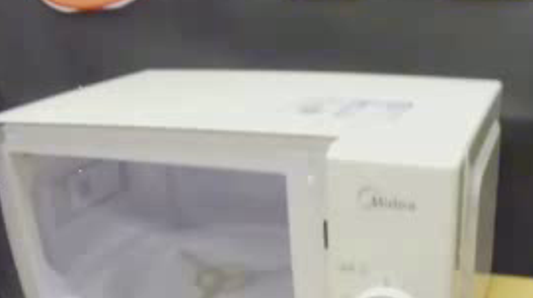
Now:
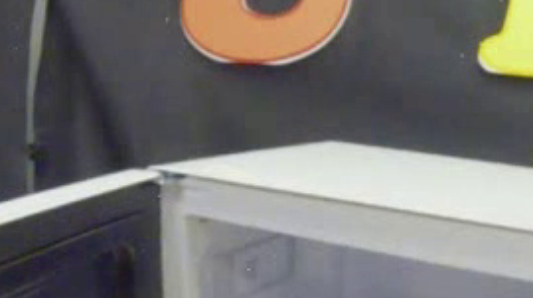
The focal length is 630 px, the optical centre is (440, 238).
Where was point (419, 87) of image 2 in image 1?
[240, 13]
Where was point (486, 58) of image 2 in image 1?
out of view
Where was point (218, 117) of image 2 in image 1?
[73, 61]
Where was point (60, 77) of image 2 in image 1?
out of view
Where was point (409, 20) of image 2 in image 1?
out of view
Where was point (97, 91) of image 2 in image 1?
out of view
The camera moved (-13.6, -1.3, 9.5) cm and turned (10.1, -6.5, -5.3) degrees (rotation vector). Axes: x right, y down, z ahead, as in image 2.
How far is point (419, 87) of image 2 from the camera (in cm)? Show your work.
Same point in image 1: (240, 13)
Lens distortion: too large to triangulate
Estimated depth ≈ 75.3 cm
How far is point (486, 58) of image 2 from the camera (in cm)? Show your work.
Same point in image 1: out of view, so can't triangulate
Estimated depth ≈ 73.1 cm
